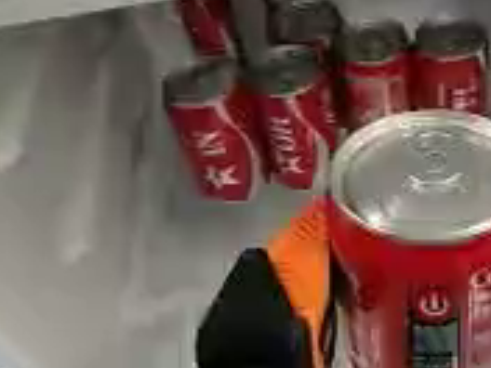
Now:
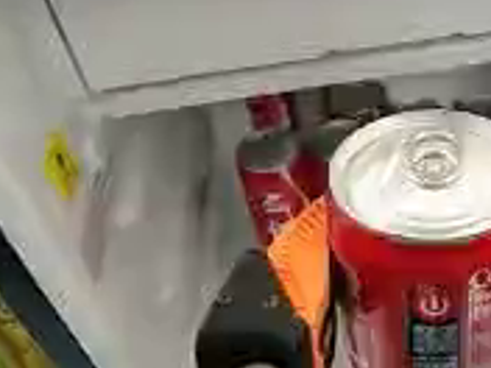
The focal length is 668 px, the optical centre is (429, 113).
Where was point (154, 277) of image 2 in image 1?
[55, 234]
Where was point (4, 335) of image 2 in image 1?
out of view
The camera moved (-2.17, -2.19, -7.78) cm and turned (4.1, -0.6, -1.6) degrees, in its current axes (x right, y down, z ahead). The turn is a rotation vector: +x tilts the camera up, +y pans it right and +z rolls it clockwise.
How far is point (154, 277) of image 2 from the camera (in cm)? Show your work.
In image 1: (55, 234)
Lens distortion: small
Without the rotation = (55, 234) rotated by (-4.1, 0.6, 1.6) degrees = (55, 273)
Disparity in x = 55 − 154 = -99 px
Pixels from centre = 55 − 429 = -374 px
Depth = (focal length × move right − pixels from centre × move ahead) ÷ disparity = (668 × (-2.17) − (-374) × (-7.78)) ÷ (-99) = (-1449.56 − 2909.72) ÷ (-99) = -4359.28 ÷ (-99) = 44.0 cm
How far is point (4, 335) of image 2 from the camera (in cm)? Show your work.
In image 1: out of view, so can't triangulate
Depth ≈ 76.8 cm
